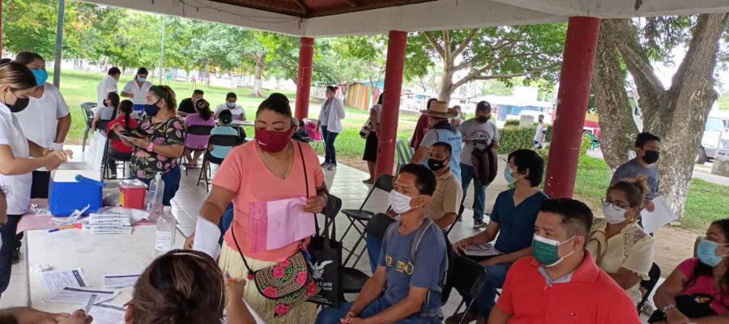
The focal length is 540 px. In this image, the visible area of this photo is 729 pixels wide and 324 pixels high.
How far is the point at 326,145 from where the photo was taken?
10.7 meters

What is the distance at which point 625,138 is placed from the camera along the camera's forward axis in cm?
970

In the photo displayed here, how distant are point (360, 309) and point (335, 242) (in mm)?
455

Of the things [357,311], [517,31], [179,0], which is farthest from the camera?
[517,31]

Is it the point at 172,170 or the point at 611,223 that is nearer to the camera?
the point at 611,223

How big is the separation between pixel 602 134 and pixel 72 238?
939cm

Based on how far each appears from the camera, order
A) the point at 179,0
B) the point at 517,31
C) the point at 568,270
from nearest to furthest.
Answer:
the point at 568,270 → the point at 179,0 → the point at 517,31

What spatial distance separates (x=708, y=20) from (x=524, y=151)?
6833mm

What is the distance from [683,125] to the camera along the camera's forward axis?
9.23 metres

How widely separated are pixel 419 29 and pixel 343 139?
9.31 m

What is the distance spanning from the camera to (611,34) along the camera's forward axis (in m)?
9.37

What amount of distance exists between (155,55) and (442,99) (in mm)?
16048

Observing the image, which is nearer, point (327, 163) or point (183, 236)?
point (183, 236)

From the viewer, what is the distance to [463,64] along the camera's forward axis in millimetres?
14719

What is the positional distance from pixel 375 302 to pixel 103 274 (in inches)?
51.8

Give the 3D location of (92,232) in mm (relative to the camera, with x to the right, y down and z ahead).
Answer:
(-1453, 379, 2887)

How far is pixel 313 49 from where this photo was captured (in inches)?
481

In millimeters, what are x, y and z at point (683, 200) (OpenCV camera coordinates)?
(5839, 705, 9891)

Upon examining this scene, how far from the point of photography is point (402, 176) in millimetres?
3115

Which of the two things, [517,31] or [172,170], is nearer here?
[172,170]

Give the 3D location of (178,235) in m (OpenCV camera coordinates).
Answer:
(-1.10, 0.43, 3.20)

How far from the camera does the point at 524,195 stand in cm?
375

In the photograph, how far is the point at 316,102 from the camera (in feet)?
116
